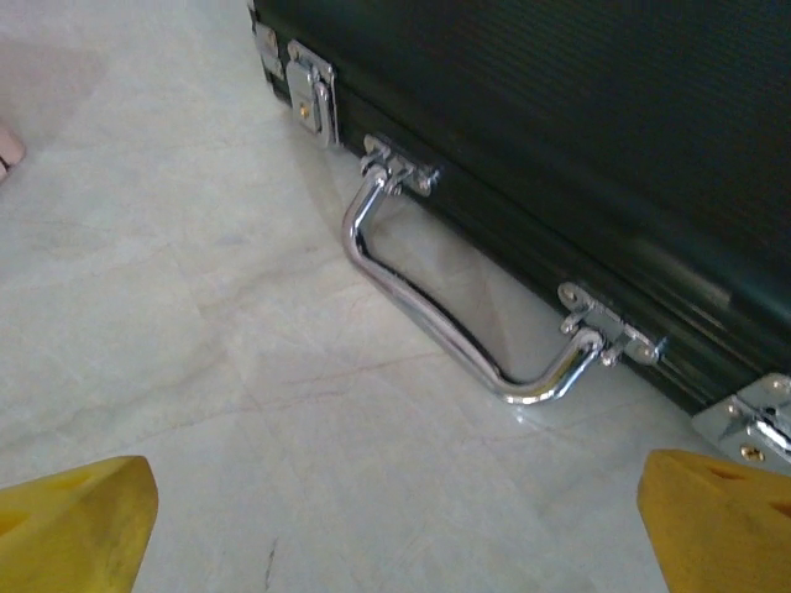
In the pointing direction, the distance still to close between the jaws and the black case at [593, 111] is 3.5 inches.
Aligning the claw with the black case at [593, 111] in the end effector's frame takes 2.4 inches right and 2.3 inches up.
